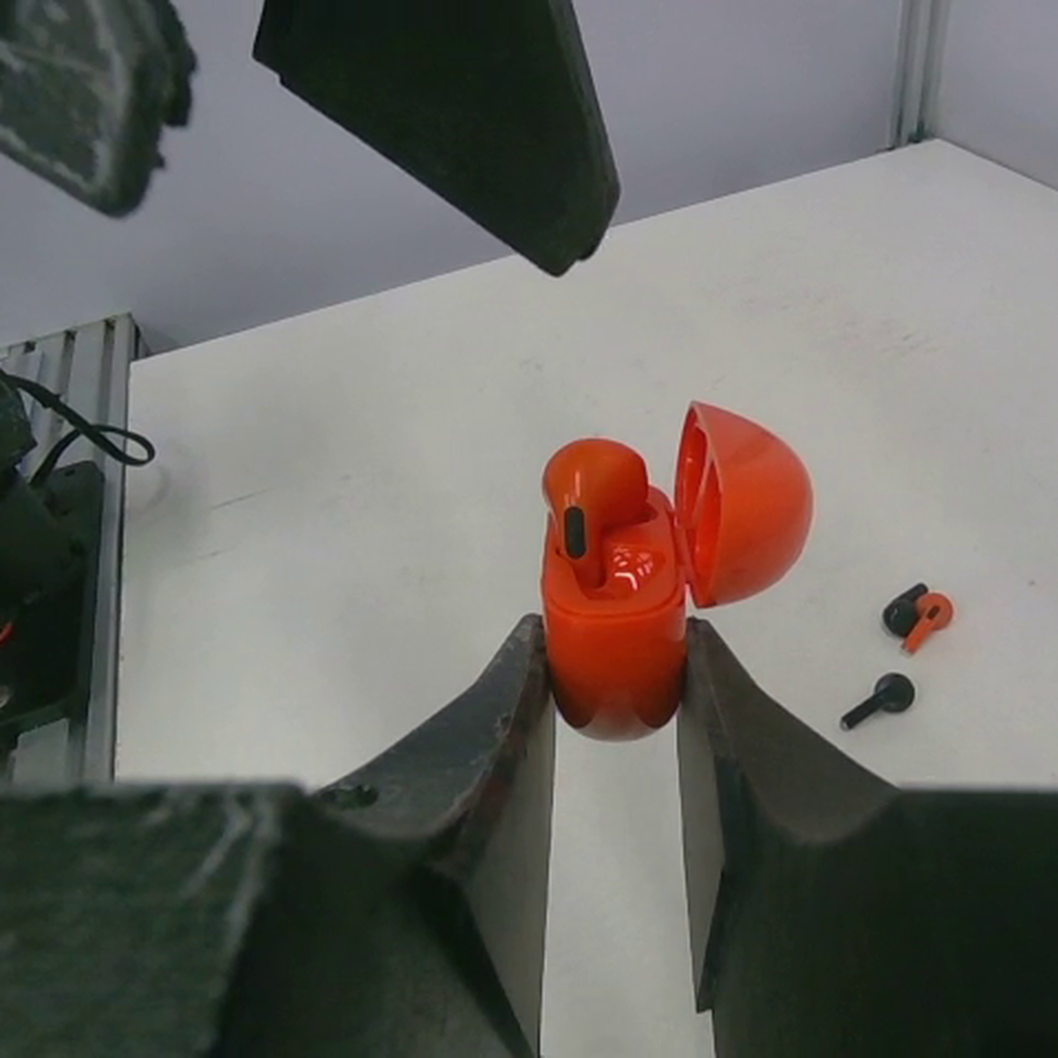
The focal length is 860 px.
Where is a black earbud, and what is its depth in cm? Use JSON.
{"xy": [900, 616], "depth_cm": 36.6}
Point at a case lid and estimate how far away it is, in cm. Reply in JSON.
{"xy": [743, 501], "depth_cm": 11.1}
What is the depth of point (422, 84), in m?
0.13
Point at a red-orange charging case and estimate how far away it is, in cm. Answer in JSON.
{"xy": [620, 607], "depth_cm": 11.4}
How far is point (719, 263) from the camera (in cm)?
63.2
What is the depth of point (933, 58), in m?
0.77
